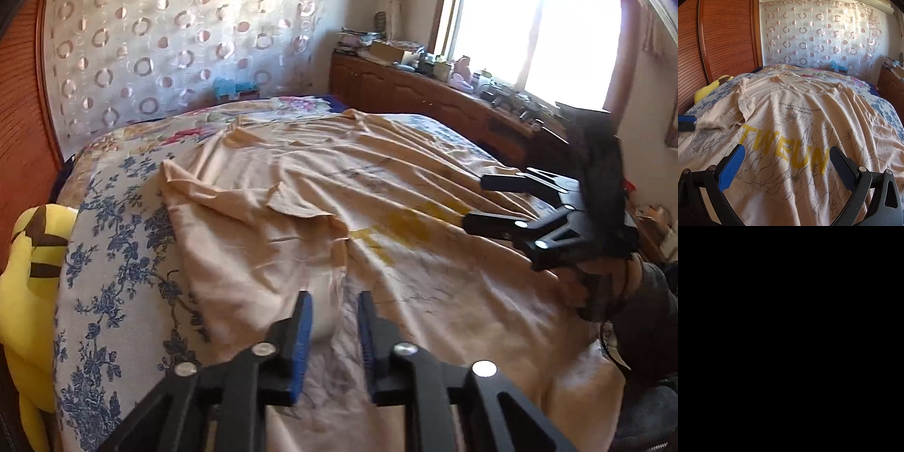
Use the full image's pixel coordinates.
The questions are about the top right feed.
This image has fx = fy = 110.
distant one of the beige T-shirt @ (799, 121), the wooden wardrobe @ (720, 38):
The wooden wardrobe.
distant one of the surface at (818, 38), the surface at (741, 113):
The surface at (818, 38).
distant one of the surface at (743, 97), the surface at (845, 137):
The surface at (743, 97).
